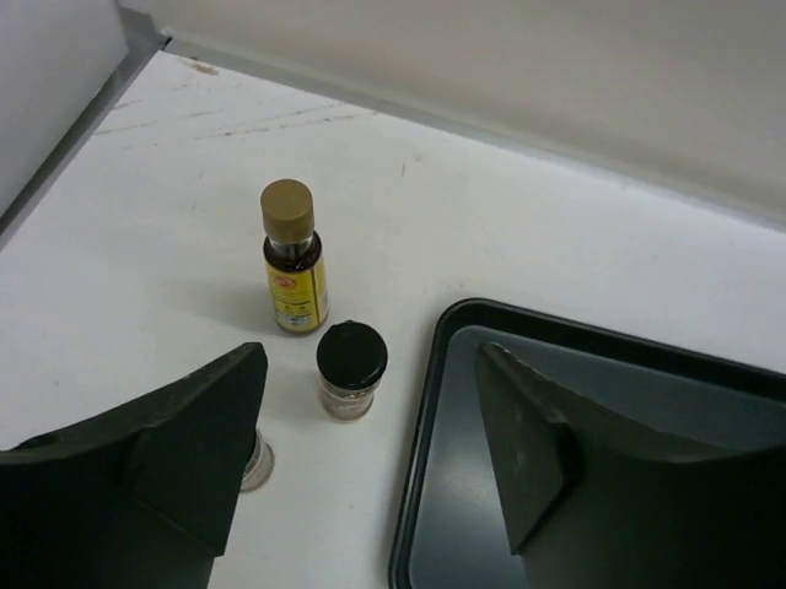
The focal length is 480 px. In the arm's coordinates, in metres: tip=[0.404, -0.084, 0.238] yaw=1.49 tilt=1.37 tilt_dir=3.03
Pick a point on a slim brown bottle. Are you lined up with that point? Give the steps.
Slim brown bottle: pixel (292, 244)
Spot straight below the gripper: (335, 467)
Gap right in the image ≈ -0.034 m
Gap up in the image ≈ 0.103 m
Image right, in the arm's axes = (cos(yaw), sin(yaw)) = (cos(1.49), sin(1.49)) = (0.081, 0.997)
Image up, in the arm's axes = (-sin(yaw), cos(yaw)) = (-0.997, 0.081)
Move = gap right · image right + gap up · image up = -0.034 · (0.081, 0.997) + 0.103 · (-0.997, 0.081) = (-0.105, -0.026) m
Target = tip + move = (0.404, -0.084) + (-0.105, -0.026) = (0.299, -0.110) m
Distance to move = √((-0.105)² + (-0.026)²) = 0.108 m
Lined up (within 0.02 m)? 0.108 ≥ 0.02, so no
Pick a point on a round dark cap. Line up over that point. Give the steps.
Round dark cap: pixel (350, 350)
Spot straight below the gripper: (335, 467)
Gap right in the image ≈ 0.002 m
Gap up in the image ≈ 0.048 m
Image right, in the arm's axes = (cos(yaw), sin(yaw)) = (cos(1.49), sin(1.49)) = (0.081, 0.997)
Image up, in the arm's axes = (-sin(yaw), cos(yaw)) = (-0.997, 0.081)
Move = gap right · image right + gap up · image up = 0.002 · (0.081, 0.997) + 0.048 · (-0.997, 0.081) = (-0.048, 0.006) m
Target = tip + move = (0.404, -0.084) + (-0.048, 0.006) = (0.356, -0.078) m
Distance to move = √((-0.048)² + 0.006²) = 0.048 m
Lined up to begin with (within 0.02 m)? 0.048 ≥ 0.02, so no
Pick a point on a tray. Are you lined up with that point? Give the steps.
Tray: pixel (689, 393)
Spot straight below the gripper: (335, 467)
Gap right in the image ≈ 0.294 m
Gap up in the image ≈ 0.062 m
Image right, in the arm's axes = (cos(yaw), sin(yaw)) = (cos(1.49), sin(1.49)) = (0.081, 0.997)
Image up, in the arm's axes = (-sin(yaw), cos(yaw)) = (-0.997, 0.081)
Move = gap right · image right + gap up · image up = 0.294 · (0.081, 0.997) + 0.062 · (-0.997, 0.081) = (-0.038, 0.298) m
Target = tip + move = (0.404, -0.084) + (-0.038, 0.298) = (0.366, 0.214) m
Distance to move = √((-0.038)² + 0.298²) = 0.300 m
Lined up (within 0.02 m)? 0.300 ≥ 0.02, so no
